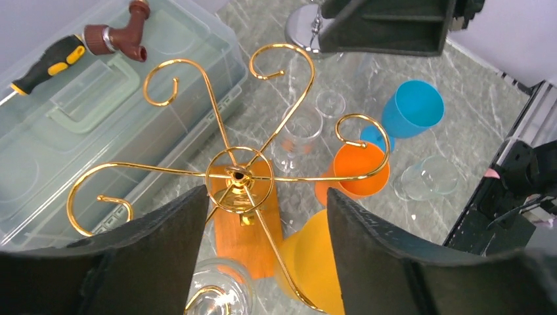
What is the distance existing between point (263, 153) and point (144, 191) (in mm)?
235

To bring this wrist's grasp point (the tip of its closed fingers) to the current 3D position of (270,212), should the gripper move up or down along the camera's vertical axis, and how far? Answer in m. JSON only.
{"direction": "down", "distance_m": 0.080}

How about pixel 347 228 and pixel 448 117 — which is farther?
pixel 448 117

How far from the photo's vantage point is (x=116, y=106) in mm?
364

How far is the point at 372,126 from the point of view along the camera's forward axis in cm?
61.0

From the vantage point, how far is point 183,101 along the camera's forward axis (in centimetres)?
40.8

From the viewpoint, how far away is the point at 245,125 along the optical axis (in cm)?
59.6

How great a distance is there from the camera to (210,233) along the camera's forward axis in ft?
1.722

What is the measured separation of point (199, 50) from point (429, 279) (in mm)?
409

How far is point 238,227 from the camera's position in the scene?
51.4 centimetres

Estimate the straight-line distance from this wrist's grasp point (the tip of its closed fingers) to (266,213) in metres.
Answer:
0.381

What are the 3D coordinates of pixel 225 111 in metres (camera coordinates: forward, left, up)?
(0.507, 0.093, 0.085)

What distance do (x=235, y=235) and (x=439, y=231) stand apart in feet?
1.306

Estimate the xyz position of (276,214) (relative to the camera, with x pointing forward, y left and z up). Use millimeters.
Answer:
(524, 3, -101)

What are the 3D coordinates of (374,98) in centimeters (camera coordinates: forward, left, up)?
(63.4, -21.6, 13.6)

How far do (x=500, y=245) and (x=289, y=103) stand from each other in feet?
1.670

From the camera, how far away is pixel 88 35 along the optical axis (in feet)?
1.174

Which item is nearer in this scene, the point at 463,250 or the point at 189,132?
the point at 189,132

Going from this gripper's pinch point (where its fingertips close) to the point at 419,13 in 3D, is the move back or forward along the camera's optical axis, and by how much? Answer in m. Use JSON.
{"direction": "forward", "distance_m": 0.025}

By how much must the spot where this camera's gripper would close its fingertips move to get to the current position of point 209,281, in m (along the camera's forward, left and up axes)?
(0.038, 0.039, -0.064)

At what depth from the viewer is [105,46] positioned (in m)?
0.366

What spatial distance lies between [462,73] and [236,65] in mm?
552

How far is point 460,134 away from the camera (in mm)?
622

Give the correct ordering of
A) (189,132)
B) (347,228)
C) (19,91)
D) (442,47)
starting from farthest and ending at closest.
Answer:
1. (189,132)
2. (19,91)
3. (442,47)
4. (347,228)

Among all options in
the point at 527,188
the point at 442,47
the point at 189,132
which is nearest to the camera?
the point at 442,47

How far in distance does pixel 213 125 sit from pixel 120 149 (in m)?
0.173

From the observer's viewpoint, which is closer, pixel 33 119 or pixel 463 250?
pixel 33 119
